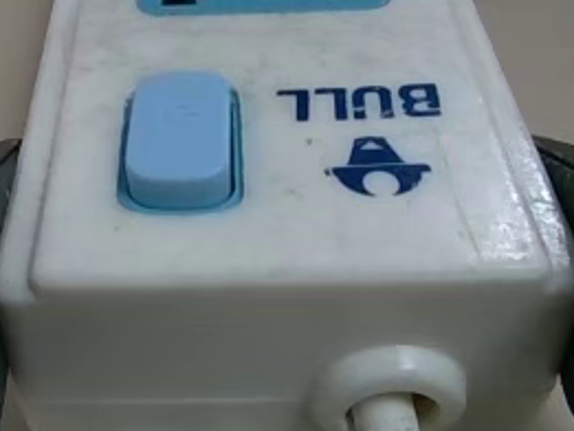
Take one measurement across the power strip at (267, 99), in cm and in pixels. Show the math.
True size ≈ 5.8 cm
Endpoints: (19, 176), (484, 34)
Size in the image = sqrt((484 - 19)^2 + (176 - 34)^2) = 486 px
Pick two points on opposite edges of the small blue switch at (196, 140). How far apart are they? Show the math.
True size ≈ 1.1 cm
Endpoints: (126, 140), (236, 140)
Size in the image = 236 - 126 = 110 px
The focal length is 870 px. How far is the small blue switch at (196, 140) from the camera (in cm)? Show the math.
Depth = focal length * true size / size in the image = 870 * 1.1 / 110 = 8.7 cm
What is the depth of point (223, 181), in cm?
8.6
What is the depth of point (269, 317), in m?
0.08
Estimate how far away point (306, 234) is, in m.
0.08
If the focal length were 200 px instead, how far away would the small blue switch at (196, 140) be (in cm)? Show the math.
Depth = focal length * true size / size in the image = 200 * 1.1 / 110 = 2.0 cm
